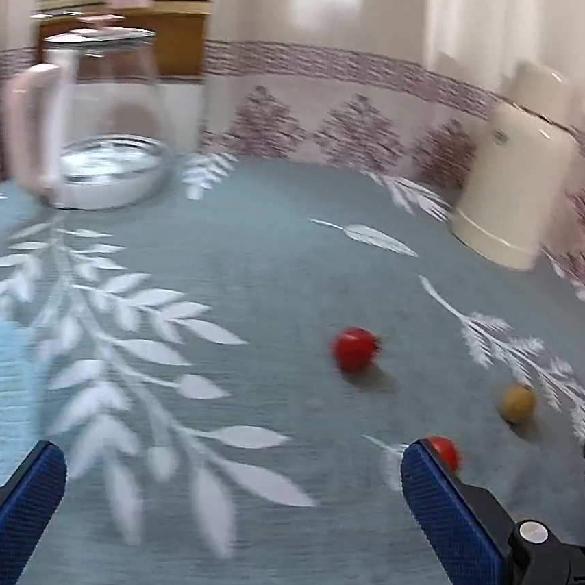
Q: Suppose the small tan fruit near (x=517, y=403) and the red cherry tomato near (x=354, y=346) switched positions. On which side of the small tan fruit near (x=517, y=403) would the red cherry tomato near (x=354, y=346) then be, left or right?
[A] left
[B] right
A: B
Q: An instruction says 'move ___ from the red cherry tomato near (x=354, y=346) to reach the small tan fruit near (x=517, y=403)' in the camera's view. Which word would make it wrong, left or right?
[A] right
[B] left
A: B
